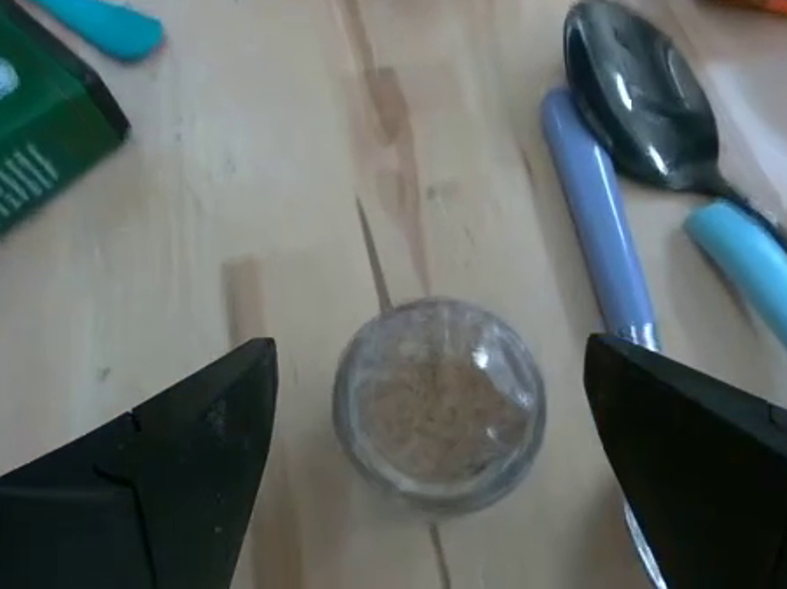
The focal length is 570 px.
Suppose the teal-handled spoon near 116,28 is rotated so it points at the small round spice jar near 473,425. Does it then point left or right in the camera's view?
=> right
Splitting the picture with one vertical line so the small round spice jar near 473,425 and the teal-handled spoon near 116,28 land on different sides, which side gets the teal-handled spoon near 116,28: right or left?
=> left
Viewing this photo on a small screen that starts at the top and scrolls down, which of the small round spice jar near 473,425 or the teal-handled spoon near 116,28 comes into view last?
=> the small round spice jar
